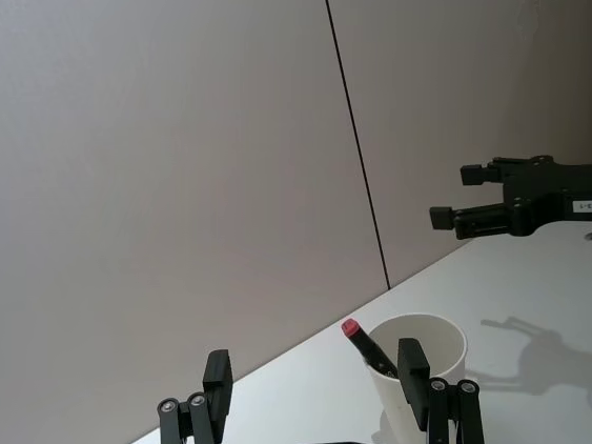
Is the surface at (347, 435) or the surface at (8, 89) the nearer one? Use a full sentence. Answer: Of the surface at (347, 435) and the surface at (8, 89), the lower depth value goes to the surface at (8, 89).
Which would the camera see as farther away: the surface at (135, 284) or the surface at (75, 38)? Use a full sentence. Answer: Of the two, the surface at (135, 284) and the surface at (75, 38), the farther is the surface at (135, 284).
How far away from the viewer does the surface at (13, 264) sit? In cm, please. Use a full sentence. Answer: Seen from the camera, the surface at (13, 264) lies at a depth of 39.8 centimetres.
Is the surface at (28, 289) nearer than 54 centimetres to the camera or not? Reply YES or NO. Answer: YES
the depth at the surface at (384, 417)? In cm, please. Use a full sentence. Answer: The distance from the camera to the surface at (384, 417) comes out to 44.0 centimetres.
